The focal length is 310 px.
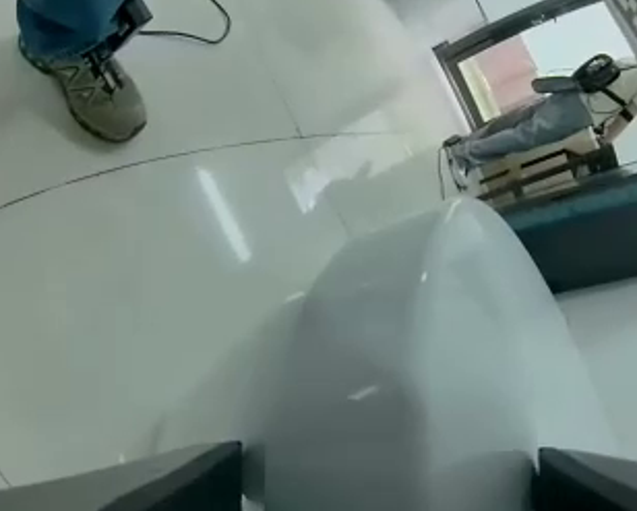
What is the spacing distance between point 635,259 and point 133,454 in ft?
5.141

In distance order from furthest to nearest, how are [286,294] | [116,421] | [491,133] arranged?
1. [491,133]
2. [286,294]
3. [116,421]

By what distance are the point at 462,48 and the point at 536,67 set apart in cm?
73.8

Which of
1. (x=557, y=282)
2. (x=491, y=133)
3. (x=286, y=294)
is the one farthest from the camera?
(x=491, y=133)

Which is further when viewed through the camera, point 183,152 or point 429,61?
point 429,61

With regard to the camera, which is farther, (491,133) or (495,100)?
(495,100)

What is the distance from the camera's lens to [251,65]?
2.537ft

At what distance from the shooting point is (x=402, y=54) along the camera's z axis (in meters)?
1.880

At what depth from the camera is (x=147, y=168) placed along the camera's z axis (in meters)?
0.505

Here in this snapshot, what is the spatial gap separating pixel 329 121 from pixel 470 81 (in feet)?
8.584

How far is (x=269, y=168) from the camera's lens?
2.316 ft

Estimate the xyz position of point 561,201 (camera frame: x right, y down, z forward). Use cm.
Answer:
(91.3, -23.8, 97.1)

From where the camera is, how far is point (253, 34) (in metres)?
0.823

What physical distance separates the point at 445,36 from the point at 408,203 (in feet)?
8.364

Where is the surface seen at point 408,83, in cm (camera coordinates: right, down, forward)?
(49.9, -105.3, 174.3)

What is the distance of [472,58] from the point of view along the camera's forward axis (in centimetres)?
260.6

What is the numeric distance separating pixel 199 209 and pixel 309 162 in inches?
14.09

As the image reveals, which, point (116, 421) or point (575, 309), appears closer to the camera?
point (116, 421)

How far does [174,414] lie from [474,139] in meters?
2.037

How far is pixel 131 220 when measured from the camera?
461 millimetres

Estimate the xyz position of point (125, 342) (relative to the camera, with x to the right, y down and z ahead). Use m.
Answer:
(-0.267, 0.109, 0.398)

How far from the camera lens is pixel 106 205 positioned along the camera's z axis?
0.441m

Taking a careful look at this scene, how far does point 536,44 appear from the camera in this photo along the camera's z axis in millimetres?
2182
